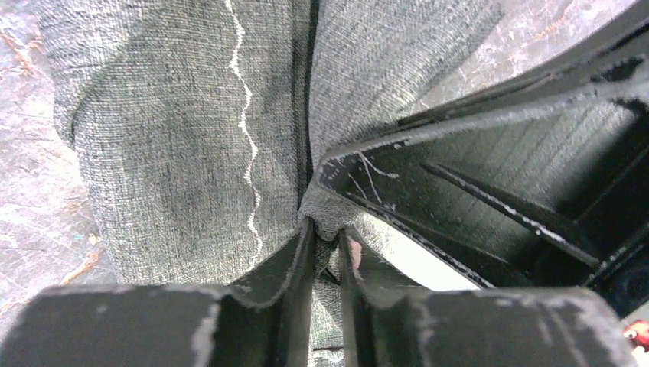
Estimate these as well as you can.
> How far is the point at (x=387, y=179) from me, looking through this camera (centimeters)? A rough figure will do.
10 centimeters.
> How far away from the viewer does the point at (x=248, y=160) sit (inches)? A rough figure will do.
5 inches.
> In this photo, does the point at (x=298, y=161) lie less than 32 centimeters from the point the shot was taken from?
Yes.
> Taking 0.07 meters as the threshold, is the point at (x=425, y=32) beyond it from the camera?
Yes.
